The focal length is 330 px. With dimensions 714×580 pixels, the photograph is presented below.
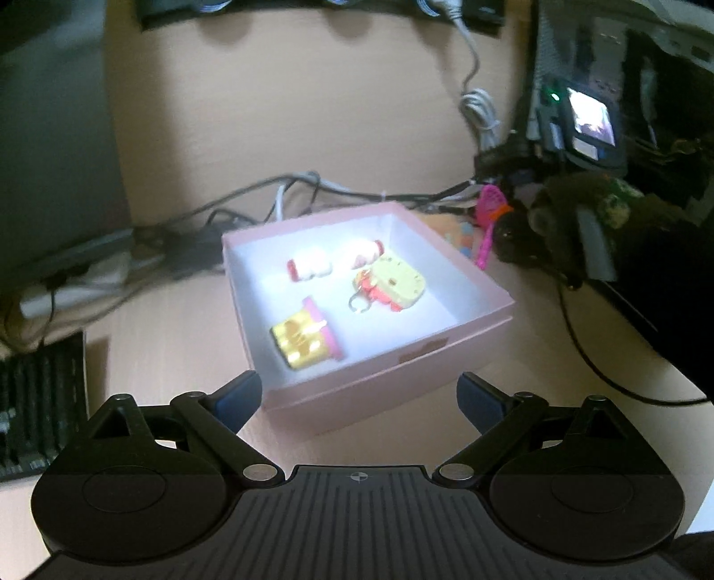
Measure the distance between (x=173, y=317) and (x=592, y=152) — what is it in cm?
43.0

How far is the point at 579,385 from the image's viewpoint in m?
0.25

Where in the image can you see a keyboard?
(40, 402)

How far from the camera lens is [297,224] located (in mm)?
332

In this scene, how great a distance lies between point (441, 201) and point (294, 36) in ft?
1.05

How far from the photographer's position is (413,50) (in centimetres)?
35.6

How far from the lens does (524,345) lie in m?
0.28

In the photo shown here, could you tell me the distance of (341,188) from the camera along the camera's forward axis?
1.386ft

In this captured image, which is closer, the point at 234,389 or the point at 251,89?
the point at 234,389

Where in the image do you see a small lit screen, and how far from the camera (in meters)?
(589, 121), 0.215 meters

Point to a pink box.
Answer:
[446,344]

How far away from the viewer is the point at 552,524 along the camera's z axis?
0.133 ft

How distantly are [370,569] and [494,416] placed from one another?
76 millimetres

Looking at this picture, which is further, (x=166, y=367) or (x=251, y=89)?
(x=251, y=89)

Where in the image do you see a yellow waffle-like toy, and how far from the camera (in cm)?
(304, 341), 23.6 cm

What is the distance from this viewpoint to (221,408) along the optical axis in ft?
0.32

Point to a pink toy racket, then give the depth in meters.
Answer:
(489,210), 0.416 meters

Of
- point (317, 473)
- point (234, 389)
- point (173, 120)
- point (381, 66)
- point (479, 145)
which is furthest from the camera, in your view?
point (479, 145)

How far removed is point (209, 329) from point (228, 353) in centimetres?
3.9

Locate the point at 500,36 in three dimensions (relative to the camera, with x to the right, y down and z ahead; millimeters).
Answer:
(226, -403, 368)

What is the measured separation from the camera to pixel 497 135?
1.492 ft

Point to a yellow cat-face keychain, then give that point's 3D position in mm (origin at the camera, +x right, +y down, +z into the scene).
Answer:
(395,286), at (37, -8, 310)

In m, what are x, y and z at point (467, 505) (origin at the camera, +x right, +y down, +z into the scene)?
(0.021, 0.039, 0.050)
